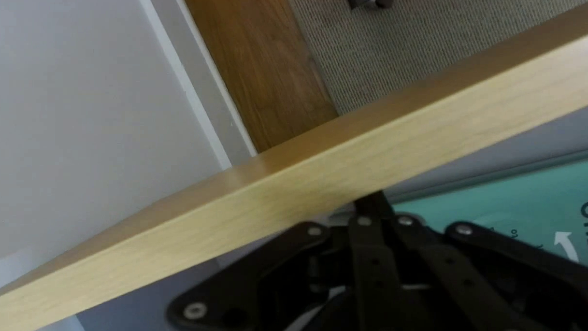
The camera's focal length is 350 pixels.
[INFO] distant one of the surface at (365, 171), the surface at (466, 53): The surface at (466, 53).
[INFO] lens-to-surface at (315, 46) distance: 81.9 cm.
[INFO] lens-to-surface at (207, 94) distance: 77.7 cm.
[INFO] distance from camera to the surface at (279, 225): 15.5 cm.
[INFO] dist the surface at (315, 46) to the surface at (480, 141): 73.6 cm.
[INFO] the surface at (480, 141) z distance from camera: 13.3 cm.
